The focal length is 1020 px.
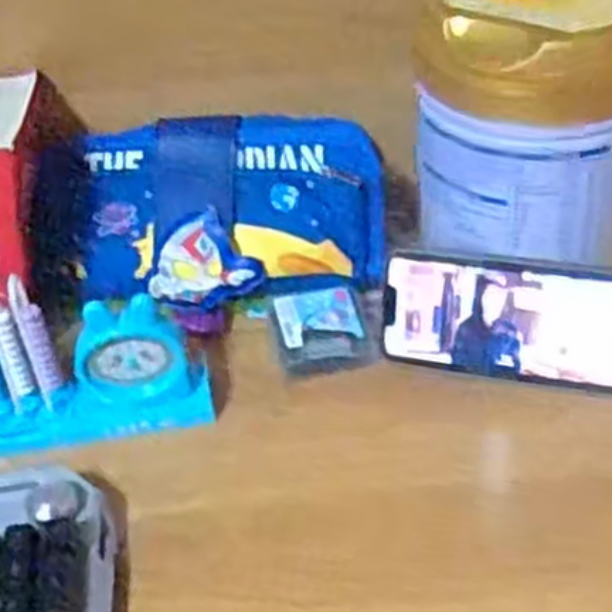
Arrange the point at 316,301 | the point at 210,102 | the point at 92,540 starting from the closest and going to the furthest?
the point at 92,540 → the point at 316,301 → the point at 210,102

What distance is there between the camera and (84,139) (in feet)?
2.075

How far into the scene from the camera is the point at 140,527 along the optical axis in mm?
509

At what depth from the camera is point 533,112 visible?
20.39 inches

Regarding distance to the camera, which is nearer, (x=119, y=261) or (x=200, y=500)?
(x=200, y=500)

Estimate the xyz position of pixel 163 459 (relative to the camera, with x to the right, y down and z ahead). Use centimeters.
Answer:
(-7.7, 8.3, 54.8)

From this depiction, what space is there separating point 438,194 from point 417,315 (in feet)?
0.229

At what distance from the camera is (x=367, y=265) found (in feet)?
2.015

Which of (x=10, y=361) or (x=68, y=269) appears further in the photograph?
(x=68, y=269)

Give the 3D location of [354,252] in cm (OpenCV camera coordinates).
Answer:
(3.0, -3.2, 61.6)

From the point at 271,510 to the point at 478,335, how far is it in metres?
0.155

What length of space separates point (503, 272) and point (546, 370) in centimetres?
6.1

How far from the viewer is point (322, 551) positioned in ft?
1.628

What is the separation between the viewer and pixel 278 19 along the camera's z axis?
0.655m

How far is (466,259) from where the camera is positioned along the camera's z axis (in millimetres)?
566

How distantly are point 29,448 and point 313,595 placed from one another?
18.7 cm

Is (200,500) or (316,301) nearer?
(200,500)

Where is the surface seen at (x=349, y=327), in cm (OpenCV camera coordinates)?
(2.5, 1.3, 59.6)

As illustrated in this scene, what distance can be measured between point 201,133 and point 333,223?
3.91 inches

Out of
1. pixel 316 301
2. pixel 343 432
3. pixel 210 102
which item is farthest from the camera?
pixel 210 102

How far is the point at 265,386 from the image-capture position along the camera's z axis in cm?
58.3

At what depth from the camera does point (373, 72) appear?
2.163ft

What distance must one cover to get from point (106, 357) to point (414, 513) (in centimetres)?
18.6
